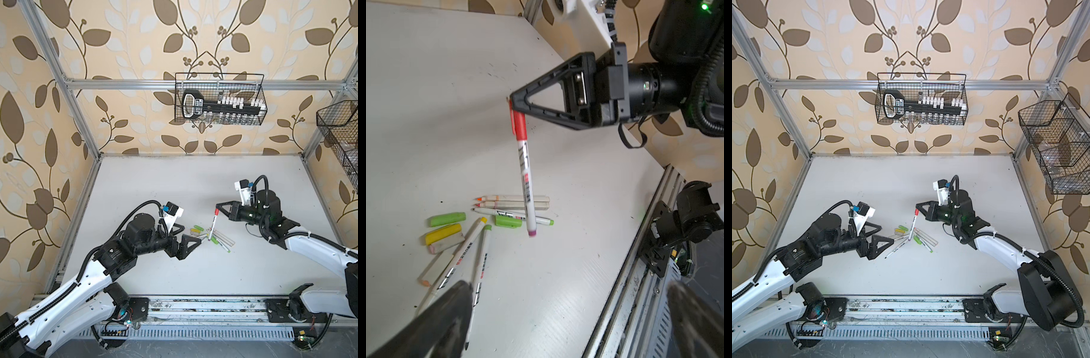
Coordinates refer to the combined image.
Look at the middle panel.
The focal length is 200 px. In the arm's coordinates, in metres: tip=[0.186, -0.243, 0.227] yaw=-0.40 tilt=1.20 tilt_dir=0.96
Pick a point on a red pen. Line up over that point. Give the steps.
Red pen: pixel (526, 173)
Going straight down, the gripper lands at: (483, 331)
Error right in the image: about -0.015 m, ignoring height (the point only appears right of the landing spot because of the viewpoint)
Error up in the image: about 0.110 m
Image right, in the arm's axes = (cos(yaw), sin(yaw)) = (cos(-0.40), sin(-0.40)) = (0.921, -0.389)
Image up, in the arm's axes = (-sin(yaw), cos(yaw)) = (0.389, 0.921)
Move = error right * image right + error up * image up = -0.015 * (0.921, -0.389) + 0.110 * (0.389, 0.921) = (0.029, 0.107) m
Target = tip + move = (0.186, -0.243) + (0.029, 0.107) = (0.215, -0.136) m
Distance to move = sqrt(0.029^2 + 0.107^2) = 0.111 m
Lined up before the move (within 0.02 m)? 0.111 >= 0.02, so no
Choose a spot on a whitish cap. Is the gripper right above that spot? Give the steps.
Whitish cap: pixel (448, 243)
Going straight down, the gripper lands at: (483, 331)
Error right in the image: about -0.067 m
Error up in the image: about 0.084 m
Image right, in the arm's axes = (cos(yaw), sin(yaw)) = (cos(-0.40), sin(-0.40)) = (0.921, -0.389)
Image up, in the arm's axes = (-sin(yaw), cos(yaw)) = (0.389, 0.921)
Move = error right * image right + error up * image up = -0.067 * (0.921, -0.389) + 0.084 * (0.389, 0.921) = (-0.029, 0.103) m
Target = tip + move = (0.186, -0.243) + (-0.029, 0.103) = (0.157, -0.140) m
Distance to move = sqrt((-0.029)^2 + 0.103^2) = 0.107 m
Lined up (within 0.02 m)? 0.107 >= 0.02, so no
